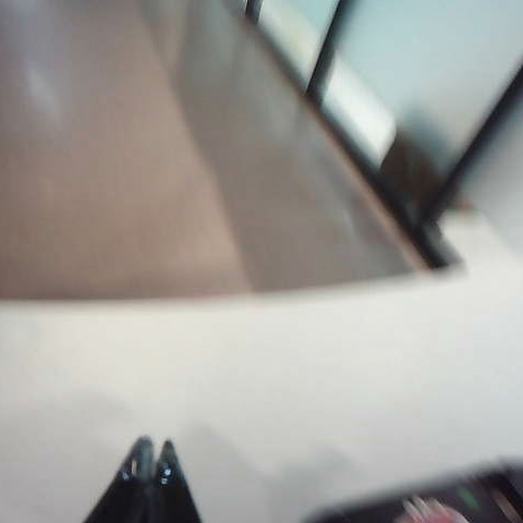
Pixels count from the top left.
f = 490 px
shift to point the jaws at the remote control @ column 507, row 505 = right 22 cm; down 24 cm
end effector approach offset of the remote control @ column 507, row 505 = 16 cm
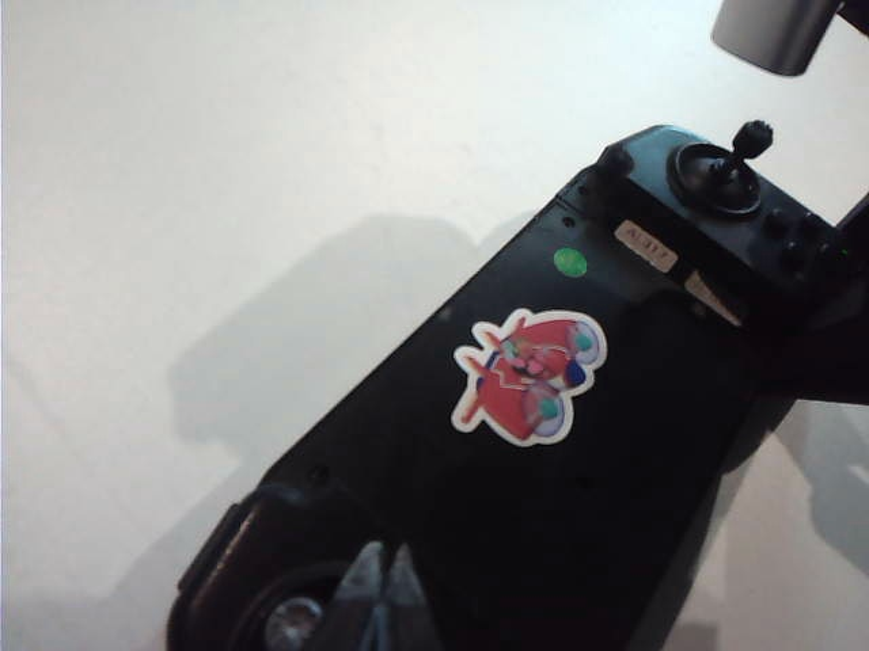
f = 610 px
end effector approach offset of the red sticker @ column 530, row 376 = 6 cm
